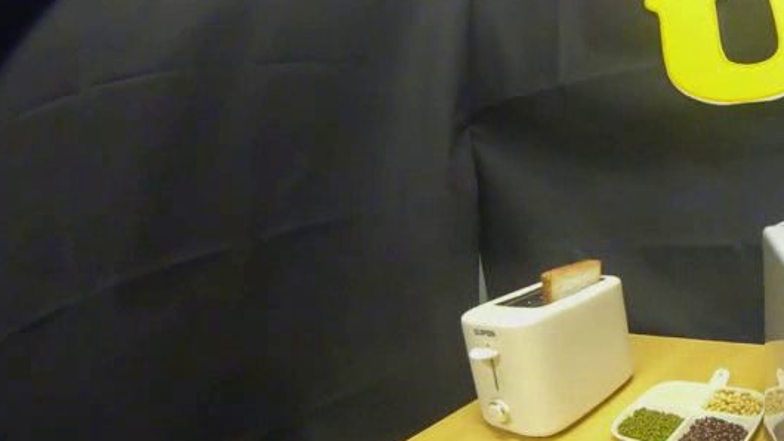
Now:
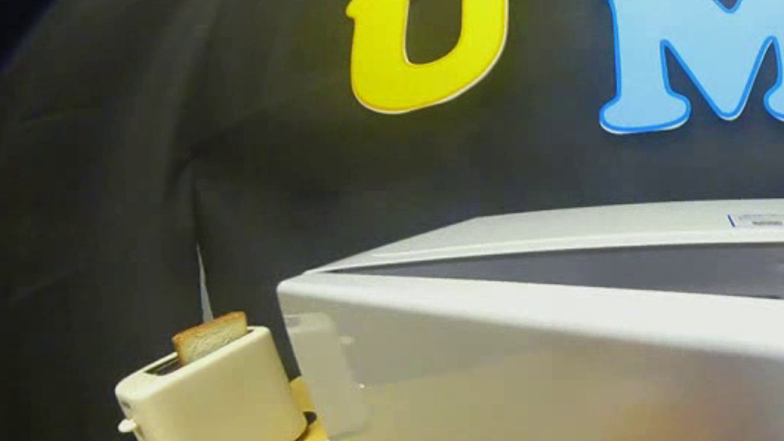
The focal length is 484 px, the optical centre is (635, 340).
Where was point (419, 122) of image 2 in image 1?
[735, 114]
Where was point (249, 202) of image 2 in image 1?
[550, 168]
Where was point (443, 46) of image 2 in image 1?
[761, 51]
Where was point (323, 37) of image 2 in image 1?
[618, 25]
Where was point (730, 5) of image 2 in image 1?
out of view
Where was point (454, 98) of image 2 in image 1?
[780, 98]
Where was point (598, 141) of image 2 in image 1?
out of view
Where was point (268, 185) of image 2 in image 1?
[575, 155]
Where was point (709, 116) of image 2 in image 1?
out of view
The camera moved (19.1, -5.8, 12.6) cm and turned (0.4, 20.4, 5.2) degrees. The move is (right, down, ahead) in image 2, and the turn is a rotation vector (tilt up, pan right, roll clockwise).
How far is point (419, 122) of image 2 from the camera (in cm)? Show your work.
Same point in image 1: (735, 114)
Lens distortion: too large to triangulate
Estimated depth ≈ 55.7 cm
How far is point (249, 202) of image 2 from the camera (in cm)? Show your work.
Same point in image 1: (550, 168)
Lens distortion: too large to triangulate
Estimated depth ≈ 59.9 cm
